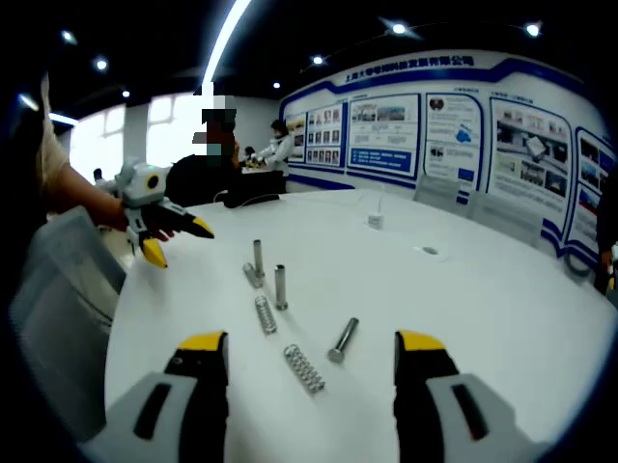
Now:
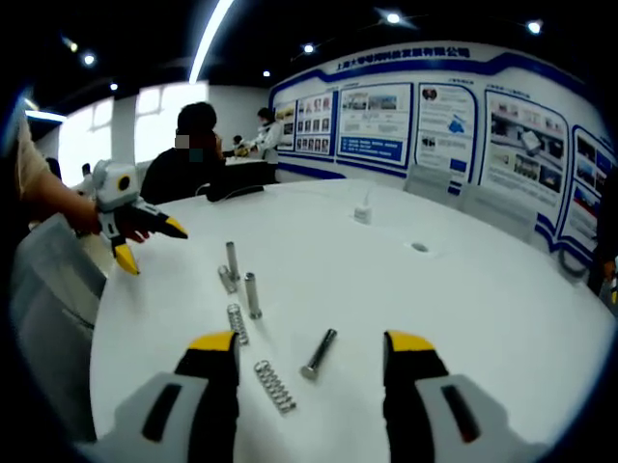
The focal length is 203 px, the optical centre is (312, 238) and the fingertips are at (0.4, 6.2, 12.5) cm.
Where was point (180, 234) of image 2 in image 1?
[206, 234]
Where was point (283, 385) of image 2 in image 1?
[312, 366]
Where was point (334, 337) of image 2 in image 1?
[356, 325]
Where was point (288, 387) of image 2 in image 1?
[317, 368]
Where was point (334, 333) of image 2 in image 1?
[356, 321]
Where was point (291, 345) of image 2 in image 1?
[317, 332]
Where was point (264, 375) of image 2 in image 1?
[293, 358]
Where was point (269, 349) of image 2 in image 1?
[297, 336]
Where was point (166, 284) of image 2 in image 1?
[190, 280]
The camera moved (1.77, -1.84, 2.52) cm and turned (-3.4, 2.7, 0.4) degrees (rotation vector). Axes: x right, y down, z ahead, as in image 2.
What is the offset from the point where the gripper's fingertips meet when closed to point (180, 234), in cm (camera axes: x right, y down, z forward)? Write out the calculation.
In image 1: (206, 234)
Lens distortion: too large to triangulate
Estimated depth ≈ 25.5 cm
Right of the camera ≈ -19.5 cm
Down from the camera ≈ -0.5 cm
From the fingertips = (right, down, depth) − fingertips = (-19.5, -0.5, 25.5) − (0.4, 6.2, 12.5) = (-19.9, -6.7, 13.0) cm
Between the fingers? no
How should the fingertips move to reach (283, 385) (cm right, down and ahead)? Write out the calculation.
In image 1: (312, 366)
Lens distortion: too large to triangulate
Estimated depth ≈ 14.3 cm
Right of the camera ≈ -2.5 cm
Down from the camera ≈ 12.9 cm
From the fingertips = (right, down, depth) − fingertips = (-2.5, 12.9, 14.3) − (0.4, 6.2, 12.5) = (-2.9, 6.7, 1.8) cm
Between the fingers? no
